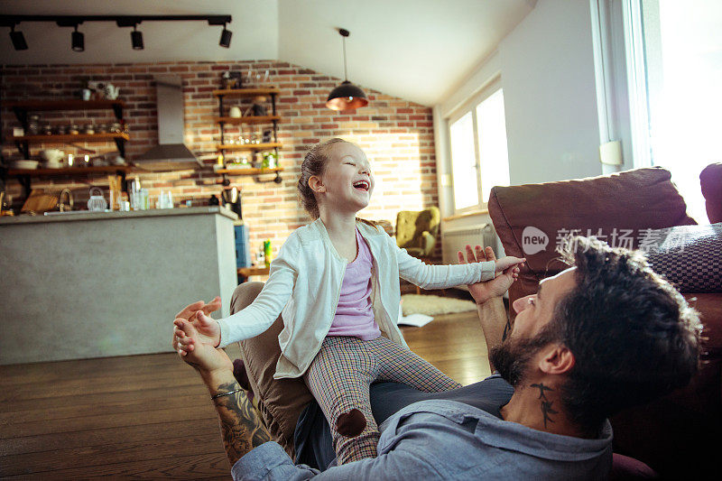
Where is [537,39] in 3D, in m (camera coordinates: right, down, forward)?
(1.29, -1.47, 3.57)

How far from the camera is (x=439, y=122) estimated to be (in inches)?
242

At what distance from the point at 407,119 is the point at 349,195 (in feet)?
17.0

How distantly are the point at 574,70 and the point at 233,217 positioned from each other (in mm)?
2727

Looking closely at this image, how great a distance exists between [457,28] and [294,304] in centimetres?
365

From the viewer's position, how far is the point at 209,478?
1.43 m

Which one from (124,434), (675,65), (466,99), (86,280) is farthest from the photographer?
(466,99)

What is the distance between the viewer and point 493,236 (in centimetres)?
450

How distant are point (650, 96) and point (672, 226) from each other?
4.59ft

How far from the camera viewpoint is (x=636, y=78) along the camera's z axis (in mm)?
2848

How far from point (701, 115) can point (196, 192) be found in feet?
16.8

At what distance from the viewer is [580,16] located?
3.04m

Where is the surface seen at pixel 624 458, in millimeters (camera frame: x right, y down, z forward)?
(585, 484, 1083)

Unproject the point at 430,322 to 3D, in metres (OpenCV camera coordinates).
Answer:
(0.54, 0.63, 3.78)

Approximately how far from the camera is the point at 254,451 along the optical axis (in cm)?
80

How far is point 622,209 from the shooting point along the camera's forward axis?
1696 mm

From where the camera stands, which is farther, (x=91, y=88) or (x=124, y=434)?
(x=91, y=88)

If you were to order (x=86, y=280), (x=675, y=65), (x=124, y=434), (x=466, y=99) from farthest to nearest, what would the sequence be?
(x=466, y=99)
(x=86, y=280)
(x=675, y=65)
(x=124, y=434)

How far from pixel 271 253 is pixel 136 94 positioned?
252cm

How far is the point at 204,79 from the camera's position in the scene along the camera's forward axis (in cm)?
599

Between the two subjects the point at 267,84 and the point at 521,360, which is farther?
the point at 267,84

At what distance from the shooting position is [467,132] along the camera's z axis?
571cm
